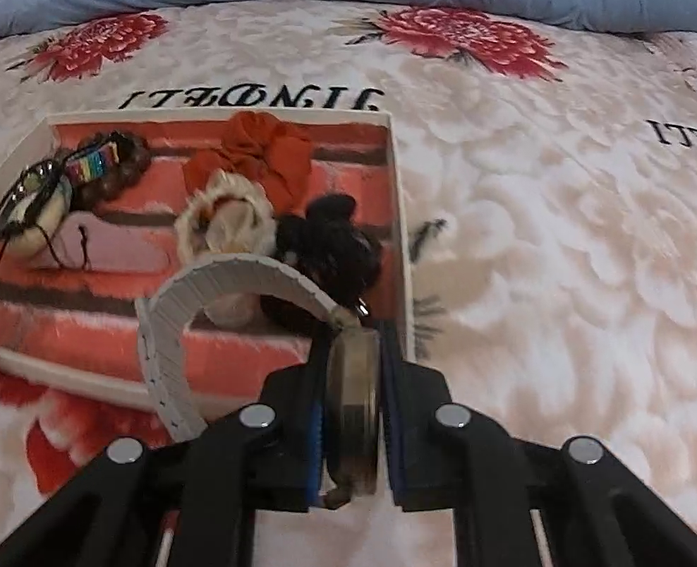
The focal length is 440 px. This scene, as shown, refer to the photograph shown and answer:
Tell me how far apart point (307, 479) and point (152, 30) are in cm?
70.5

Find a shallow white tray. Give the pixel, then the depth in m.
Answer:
[398, 208], 0.257 m

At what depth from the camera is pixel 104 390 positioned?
18.3 cm

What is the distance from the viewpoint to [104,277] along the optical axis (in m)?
0.25

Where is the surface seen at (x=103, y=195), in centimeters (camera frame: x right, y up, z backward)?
(-18.5, 6.0, -28.5)

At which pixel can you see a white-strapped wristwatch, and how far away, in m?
[351,399], 0.096 m

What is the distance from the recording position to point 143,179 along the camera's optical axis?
1.020 ft

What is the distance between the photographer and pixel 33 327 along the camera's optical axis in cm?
22.3

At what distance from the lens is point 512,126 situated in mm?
350

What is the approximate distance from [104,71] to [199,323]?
17.21 inches

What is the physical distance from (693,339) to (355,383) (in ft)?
0.84

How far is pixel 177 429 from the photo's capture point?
111 mm

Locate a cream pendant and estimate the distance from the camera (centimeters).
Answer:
(37,231), 22.3 centimeters

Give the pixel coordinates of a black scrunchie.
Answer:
(330, 247)

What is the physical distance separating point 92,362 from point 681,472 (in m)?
0.33

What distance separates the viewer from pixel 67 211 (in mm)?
249

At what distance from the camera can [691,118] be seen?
16.22 inches

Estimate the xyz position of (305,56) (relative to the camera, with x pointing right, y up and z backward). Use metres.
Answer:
(-0.050, 0.259, -0.450)

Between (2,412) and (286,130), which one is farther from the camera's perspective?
(286,130)

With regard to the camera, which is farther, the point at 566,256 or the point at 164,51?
the point at 164,51

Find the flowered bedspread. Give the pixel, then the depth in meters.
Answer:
(633, 251), 0.268 meters

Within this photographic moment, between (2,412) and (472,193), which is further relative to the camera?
(472,193)

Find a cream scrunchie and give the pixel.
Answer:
(224,219)
